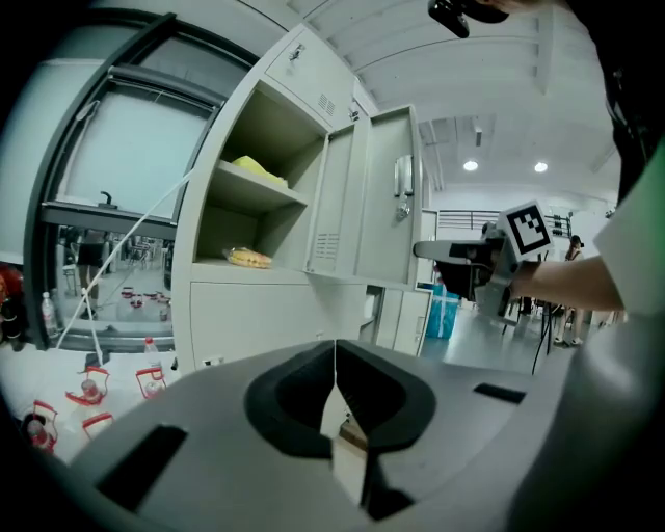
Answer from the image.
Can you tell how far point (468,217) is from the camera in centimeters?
459.8 centimetres
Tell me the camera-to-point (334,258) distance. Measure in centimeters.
36.4 centimetres
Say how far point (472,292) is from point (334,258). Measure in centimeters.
27.8 centimetres
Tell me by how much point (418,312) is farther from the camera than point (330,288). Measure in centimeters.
30.7 centimetres
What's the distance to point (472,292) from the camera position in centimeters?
19.0 centimetres
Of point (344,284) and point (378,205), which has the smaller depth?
point (378,205)
